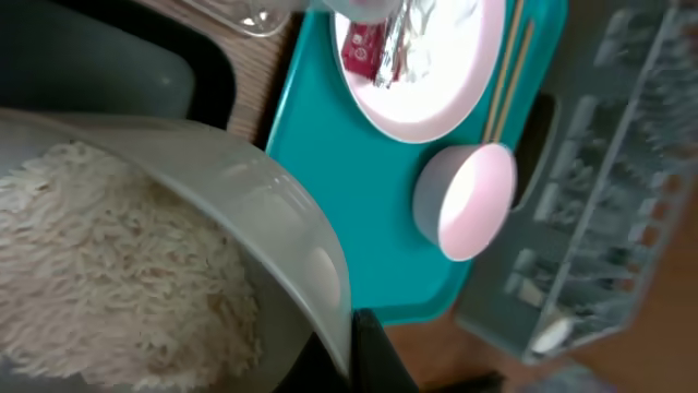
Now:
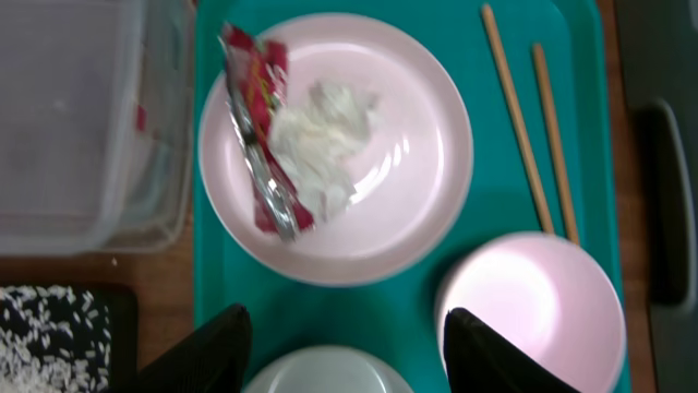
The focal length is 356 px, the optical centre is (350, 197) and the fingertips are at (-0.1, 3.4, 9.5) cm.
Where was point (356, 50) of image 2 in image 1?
out of view
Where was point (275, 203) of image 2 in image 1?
[391, 49]
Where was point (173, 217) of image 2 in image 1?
[284, 15]
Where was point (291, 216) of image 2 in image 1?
[395, 67]
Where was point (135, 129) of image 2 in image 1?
out of view
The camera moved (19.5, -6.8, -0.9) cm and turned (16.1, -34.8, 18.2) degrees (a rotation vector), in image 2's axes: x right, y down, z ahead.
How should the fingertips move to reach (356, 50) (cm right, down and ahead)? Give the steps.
In image 1: out of view, so can't triangulate
Depth by eye ~ 25.5 cm
Right of the camera = (x - centre x) * depth / focal length = (356 - 350) * 25.5 / 356 = 0.4 cm
Down from the camera = (y - centre y) * depth / focal length = (50 - 197) * 25.5 / 356 = -10.5 cm
From the fingertips = (right, down, depth) - fingertips = (0.4, -10.5, 25.5) - (-0.1, 3.4, 9.5) = (0.5, -13.9, 16.0) cm
Between the fingers? no
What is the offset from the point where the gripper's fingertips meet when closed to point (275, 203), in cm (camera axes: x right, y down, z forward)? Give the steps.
In image 1: (391, 49)
Lens distortion: small
Corrected for the turn = (391, 49) rotated by (-16.1, 34.8, -18.2) degrees = (594, 91)
Parallax in x = 594 - 275 = 319 px
Pixels from centre = 594 - 350 = 244 px
Depth = (focal length * move right - pixels from centre * move ahead) / parallax = (356 * 19.5 - 244 * (-0.9)) / 319 = (6942 - (-219.6)) / 319 = 7161.6 / 319 = 22.5 cm
Right of the camera = (x - centre x) * depth / focal length = (275 - 350) * 22.5 / 356 = -4.7 cm
Down from the camera = (y - centre y) * depth / focal length = (203 - 197) * 22.5 / 356 = 0.4 cm
From the fingertips = (right, down, depth) - fingertips = (-4.7, 0.4, 22.5) - (-0.1, 3.4, 9.5) = (-4.6, -3.0, 13.0) cm
Between the fingers? no
